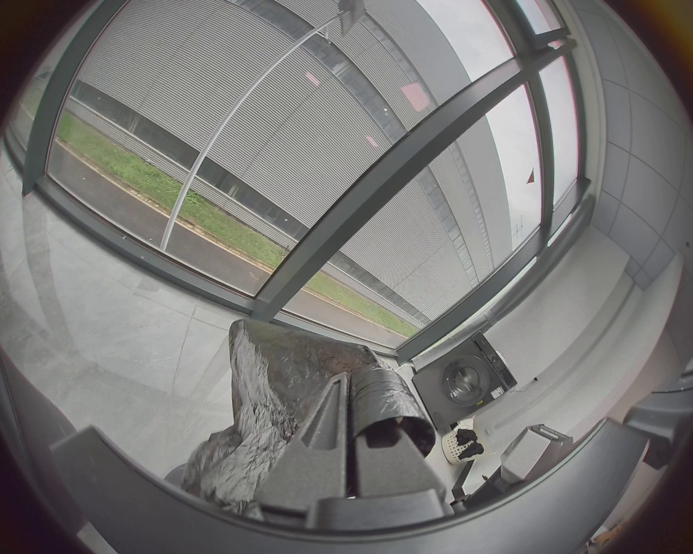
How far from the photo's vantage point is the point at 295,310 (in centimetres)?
103.0

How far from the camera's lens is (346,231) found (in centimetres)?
66.8

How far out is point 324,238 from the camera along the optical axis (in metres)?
0.684

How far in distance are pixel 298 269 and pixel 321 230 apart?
180 mm

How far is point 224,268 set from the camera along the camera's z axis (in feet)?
2.509

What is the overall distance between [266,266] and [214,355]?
445 millimetres

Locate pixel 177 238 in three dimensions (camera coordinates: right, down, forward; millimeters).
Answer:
(-704, -164, 601)

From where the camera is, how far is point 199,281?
2.352 feet

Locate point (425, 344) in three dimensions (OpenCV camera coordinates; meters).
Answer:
(0.858, 0.721, 1.865)

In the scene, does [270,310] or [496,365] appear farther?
[496,365]

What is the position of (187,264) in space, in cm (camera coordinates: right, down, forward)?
(-72.7, -6.0, 69.2)

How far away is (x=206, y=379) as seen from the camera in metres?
0.524

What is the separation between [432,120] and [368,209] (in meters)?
0.461

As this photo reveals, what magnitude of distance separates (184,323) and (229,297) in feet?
0.826

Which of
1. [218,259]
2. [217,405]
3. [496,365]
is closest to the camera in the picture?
[217,405]

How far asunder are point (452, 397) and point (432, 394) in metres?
0.220

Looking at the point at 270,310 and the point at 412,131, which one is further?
the point at 270,310

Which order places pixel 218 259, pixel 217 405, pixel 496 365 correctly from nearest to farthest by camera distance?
pixel 217 405, pixel 218 259, pixel 496 365

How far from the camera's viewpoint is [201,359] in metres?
0.562

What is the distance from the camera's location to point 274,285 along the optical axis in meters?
0.812

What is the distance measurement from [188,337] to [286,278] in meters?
0.465

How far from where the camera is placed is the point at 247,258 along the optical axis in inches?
30.22

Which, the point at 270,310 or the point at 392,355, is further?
the point at 392,355
